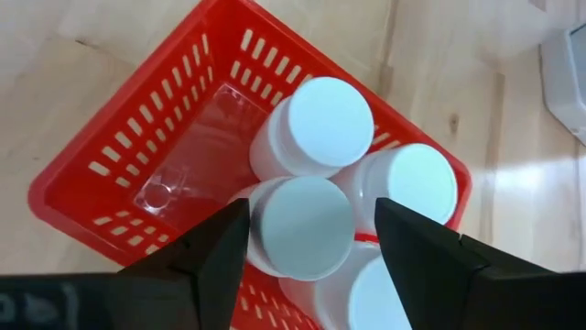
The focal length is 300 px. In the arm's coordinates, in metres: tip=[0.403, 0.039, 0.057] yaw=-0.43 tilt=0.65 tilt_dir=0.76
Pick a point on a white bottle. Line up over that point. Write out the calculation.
White bottle: at (314, 136)
Going straight down, the gripper lands at: (277, 222)
Gap right in the image: about -0.003 m
Gap up in the image: about 0.028 m
Image right, in the arm's axes = (cos(yaw), sin(yaw)) = (cos(-0.43), sin(-0.43)) = (0.909, -0.417)
Image up, in the arm's axes = (-sin(yaw), cos(yaw)) = (0.417, 0.909)
Move = gap right * image right + gap up * image up = -0.003 * (0.909, -0.417) + 0.028 * (0.417, 0.909) = (0.009, 0.027) m
Target = tip + move = (0.403, 0.039) + (0.009, 0.027) = (0.412, 0.066) m
Distance to move = sqrt(0.009^2 + 0.027^2) = 0.028 m
Lined up already (within 0.02 m)? 0.028 >= 0.02, so no
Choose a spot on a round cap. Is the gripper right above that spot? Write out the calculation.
Round cap: at (330, 122)
Going straight down, the gripper lands at: (277, 222)
Gap right in the image: about 0.003 m
Gap up in the image: about 0.034 m
Image right, in the arm's axes = (cos(yaw), sin(yaw)) = (cos(-0.43), sin(-0.43)) = (0.909, -0.417)
Image up, in the arm's axes = (-sin(yaw), cos(yaw)) = (0.417, 0.909)
Move = gap right * image right + gap up * image up = 0.003 * (0.909, -0.417) + 0.034 * (0.417, 0.909) = (0.017, 0.030) m
Target = tip + move = (0.403, 0.039) + (0.017, 0.030) = (0.420, 0.069) m
Distance to move = sqrt(0.017^2 + 0.030^2) = 0.034 m
Lined up (within 0.02 m)? 0.034 >= 0.02, so no
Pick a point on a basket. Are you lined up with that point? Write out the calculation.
Basket: at (151, 168)
Going straight down, the gripper lands at: (277, 222)
Gap right in the image: about -0.068 m
Gap up in the image: about 0.025 m
Image right, in the arm's axes = (cos(yaw), sin(yaw)) = (cos(-0.43), sin(-0.43)) = (0.909, -0.417)
Image up, in the arm's axes = (-sin(yaw), cos(yaw)) = (0.417, 0.909)
Move = gap right * image right + gap up * image up = -0.068 * (0.909, -0.417) + 0.025 * (0.417, 0.909) = (-0.051, 0.051) m
Target = tip + move = (0.403, 0.039) + (-0.051, 0.051) = (0.352, 0.090) m
Distance to move = sqrt((-0.051)^2 + 0.051^2) = 0.072 m
Lined up (within 0.02 m)? 0.072 >= 0.02, so no
